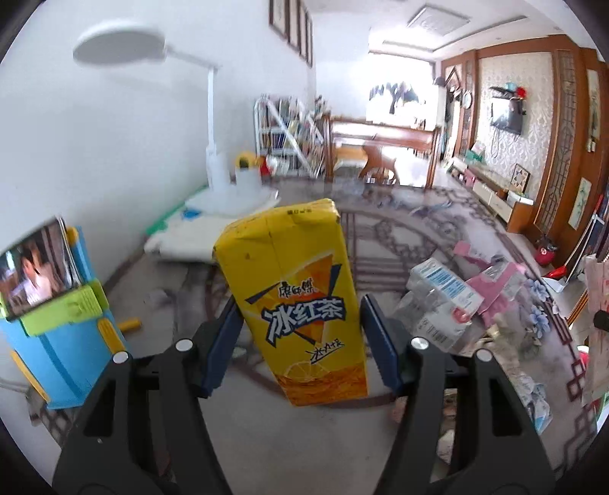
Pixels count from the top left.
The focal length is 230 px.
> what is distance of the yellow tea carton near (293,300) to the camera
Answer in a sentence.
I'd say 9.6cm.
> If I'm looking through this camera, how far away is pixel (415,112)? Tell me briefly.
Roughly 418.9cm.
> What depth would a depth sensor at the camera report for pixel (458,305)? Tell me briefly.
23.7cm from the camera.
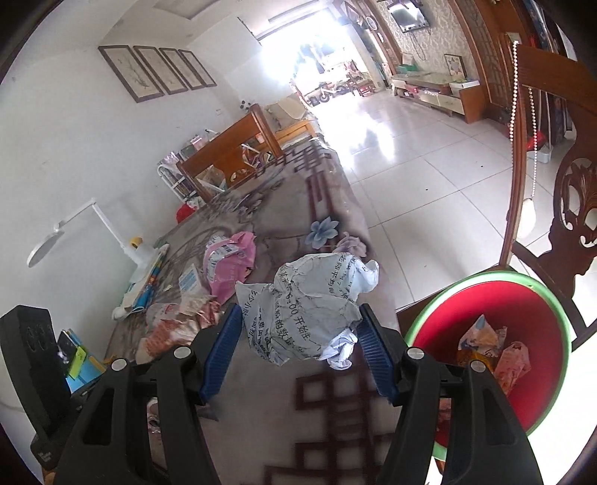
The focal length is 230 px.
> what is distance of pixel (465,150) to the camera
Answer in a sentence.
I'd say 133.5cm.
> If I'm looking through this camera, how far away is pixel (376,91)? Tell me briefly.
Roughly 365.3cm.
> What depth would a depth sensor at the camera report for pixel (357,250)? Tell me briefly.
29.4cm from the camera.
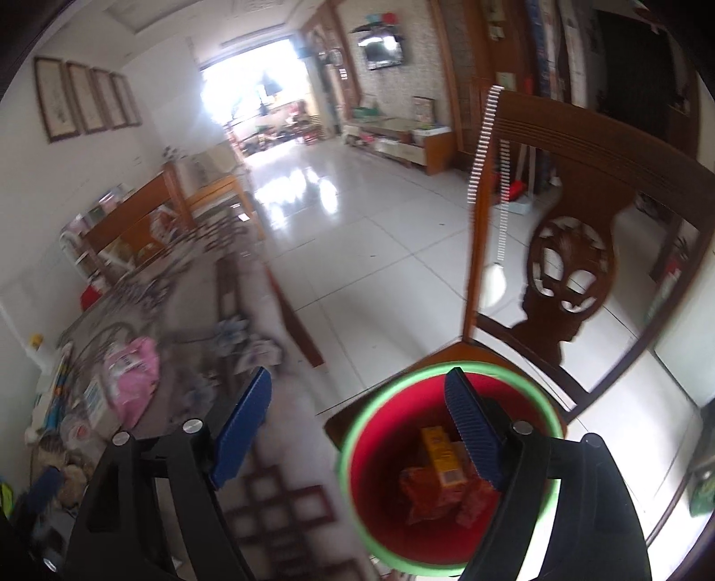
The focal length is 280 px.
> what is distance of the yellow drink carton near (443,456) to the camera
Answer in a sentence.
I'd say 33.5cm.
> If I'm looking through this camera, how far away is pixel (446,500)? Tell me briefly.
Roughly 29.3cm.
> What depth would a depth sensor at the camera report for the carved wooden chair near (568,268)? Tell me briefly.
33.0cm from the camera.
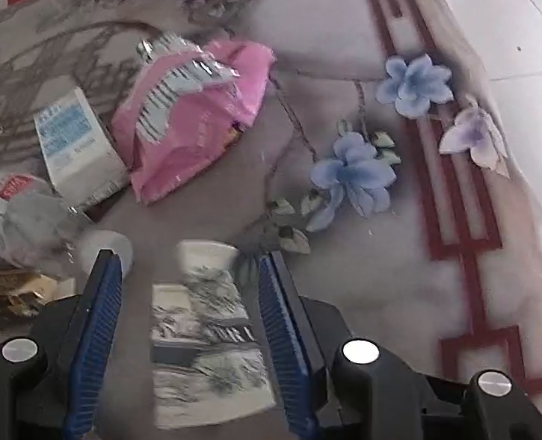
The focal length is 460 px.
> what is distance of the pink snack bag near (189,113) to the camera
Answer in a sentence.
I'd say 27.7cm.
> If I'm looking through this camera, how far away is pixel (284,123)? Tell me briefly.
Roughly 32.0cm.
> What depth would a depth sensor at the camera report for pixel (349,73)? Tell me briefly.
33.1cm from the camera.
